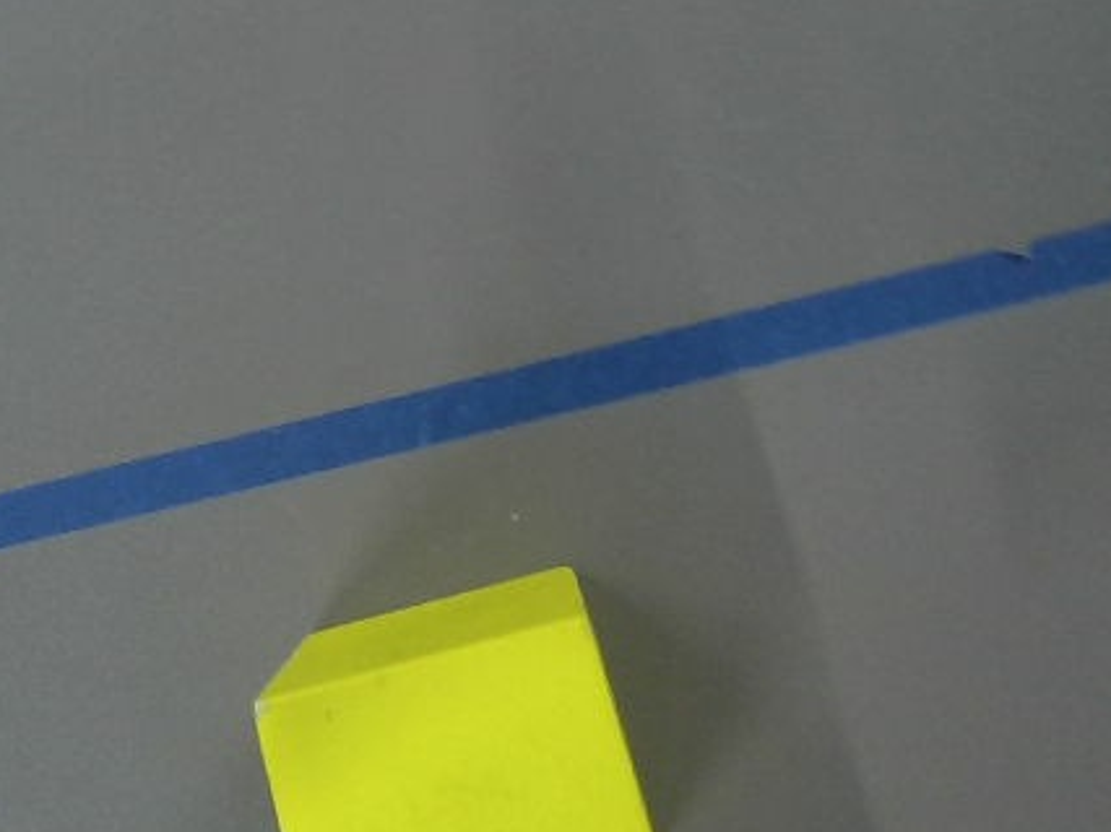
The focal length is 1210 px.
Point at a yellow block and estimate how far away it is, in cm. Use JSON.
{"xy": [441, 739], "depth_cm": 16.7}
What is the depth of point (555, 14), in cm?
22.4
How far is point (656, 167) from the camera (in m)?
0.219
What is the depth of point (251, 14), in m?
0.231
